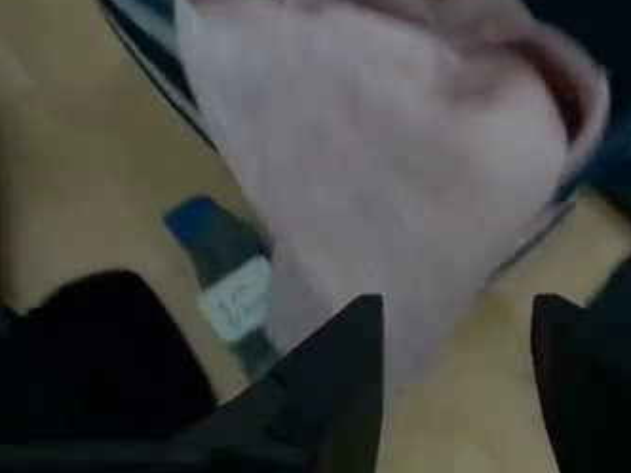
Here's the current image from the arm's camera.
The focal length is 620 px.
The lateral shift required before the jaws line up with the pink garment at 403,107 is 0.4 inches to the left.
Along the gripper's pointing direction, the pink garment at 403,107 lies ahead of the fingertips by 3.9 inches.
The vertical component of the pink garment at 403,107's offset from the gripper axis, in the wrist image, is 0.7 inches up.
